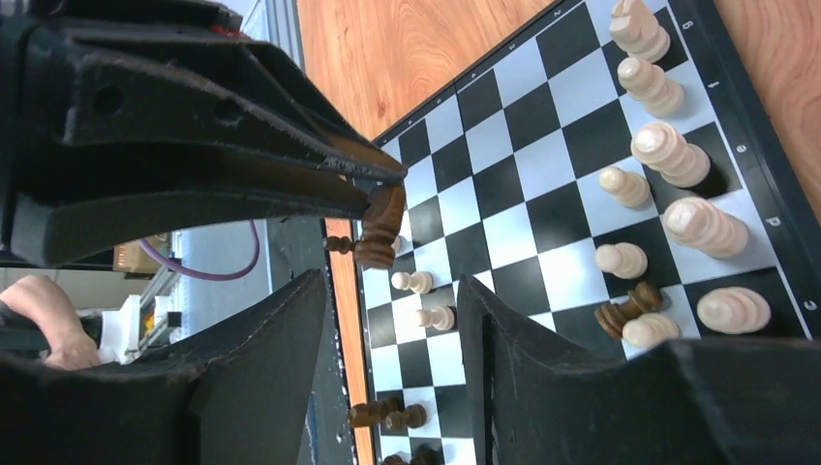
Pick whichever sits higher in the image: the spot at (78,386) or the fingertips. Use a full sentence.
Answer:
The fingertips are higher in the image.
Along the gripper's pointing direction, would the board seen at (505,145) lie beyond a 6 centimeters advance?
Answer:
Yes.
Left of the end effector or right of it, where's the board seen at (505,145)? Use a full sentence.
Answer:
Compared with the jaws, the board seen at (505,145) is off to the right.
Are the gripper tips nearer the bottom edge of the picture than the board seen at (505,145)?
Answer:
Yes.
